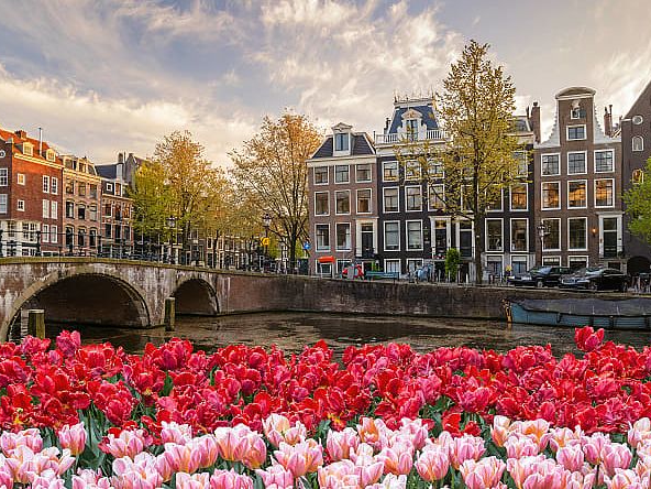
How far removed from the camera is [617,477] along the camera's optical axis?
2.15 meters

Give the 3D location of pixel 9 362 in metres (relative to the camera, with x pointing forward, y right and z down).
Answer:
(4.55, -2.31, 0.86)

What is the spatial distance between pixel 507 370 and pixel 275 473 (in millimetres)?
3261

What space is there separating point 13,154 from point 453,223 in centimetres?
3395

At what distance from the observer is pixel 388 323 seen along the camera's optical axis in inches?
1162

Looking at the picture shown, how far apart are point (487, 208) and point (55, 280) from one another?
1033 inches

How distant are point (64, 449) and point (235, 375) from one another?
4.97ft

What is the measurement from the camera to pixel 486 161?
98.8 feet

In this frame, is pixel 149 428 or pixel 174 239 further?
pixel 174 239

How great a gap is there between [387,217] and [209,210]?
42.5 feet

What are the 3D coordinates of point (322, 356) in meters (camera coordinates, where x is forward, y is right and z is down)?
(5.12, -0.02, 0.93)

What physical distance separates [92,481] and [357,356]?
120 inches

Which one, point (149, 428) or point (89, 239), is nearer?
point (149, 428)

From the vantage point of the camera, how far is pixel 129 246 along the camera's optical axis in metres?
28.6

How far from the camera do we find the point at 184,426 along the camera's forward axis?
293 centimetres

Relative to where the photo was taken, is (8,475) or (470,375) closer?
(8,475)

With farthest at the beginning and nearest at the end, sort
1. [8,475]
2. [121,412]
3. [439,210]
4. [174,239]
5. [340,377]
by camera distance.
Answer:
[174,239] → [439,210] → [340,377] → [121,412] → [8,475]

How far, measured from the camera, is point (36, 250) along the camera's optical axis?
2283 centimetres

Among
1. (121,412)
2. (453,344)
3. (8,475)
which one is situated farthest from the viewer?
(453,344)

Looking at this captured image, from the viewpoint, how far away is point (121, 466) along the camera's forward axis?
7.69 ft

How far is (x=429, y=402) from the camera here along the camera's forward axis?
3.85 metres

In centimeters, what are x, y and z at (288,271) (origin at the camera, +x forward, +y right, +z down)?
(3975, -237, 174)

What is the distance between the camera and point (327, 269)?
44040 millimetres
